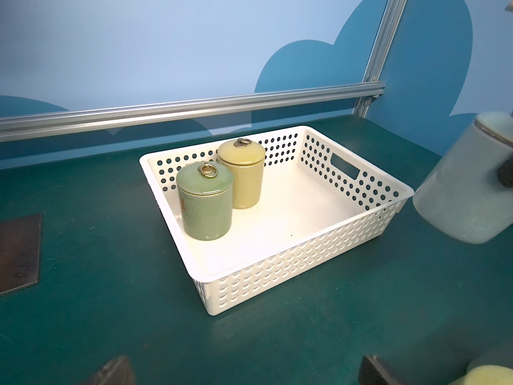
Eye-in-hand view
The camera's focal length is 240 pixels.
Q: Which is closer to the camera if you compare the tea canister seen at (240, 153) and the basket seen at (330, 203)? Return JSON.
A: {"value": "tea canister"}
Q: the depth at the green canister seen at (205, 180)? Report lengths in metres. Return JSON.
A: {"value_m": 0.308}
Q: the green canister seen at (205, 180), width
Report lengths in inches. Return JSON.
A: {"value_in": 2.7}
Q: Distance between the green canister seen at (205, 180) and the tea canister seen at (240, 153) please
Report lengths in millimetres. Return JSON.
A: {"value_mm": 81}
